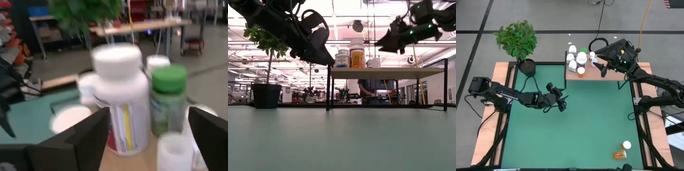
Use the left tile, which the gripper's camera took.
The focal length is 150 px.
is the tall white bottle at (121, 102) on the gripper's right side -> No
What's the z-distance of the tall white bottle at (121, 102) from the camera? [metres] A rough figure will do. Answer in a sentence. -> The distance between the lens and the tall white bottle at (121, 102) is 0.15 metres.
